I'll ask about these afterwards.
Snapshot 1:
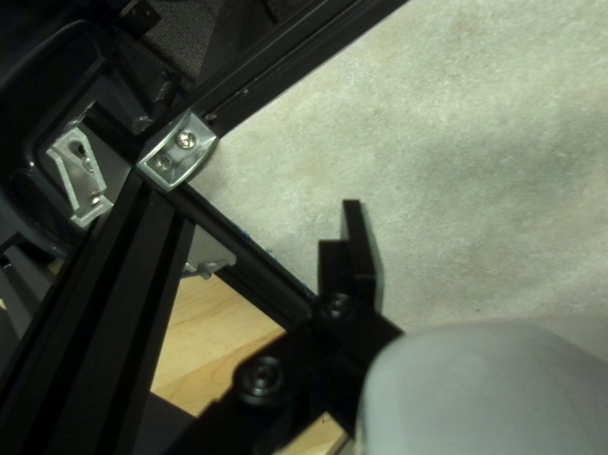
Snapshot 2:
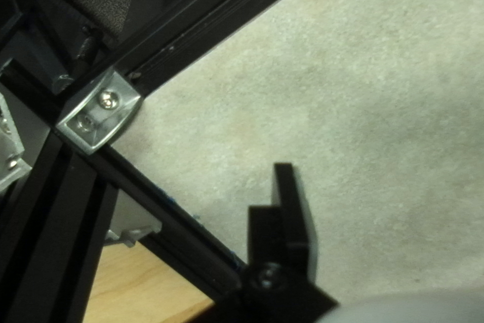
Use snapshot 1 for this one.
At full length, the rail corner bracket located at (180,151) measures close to 1.4 in.
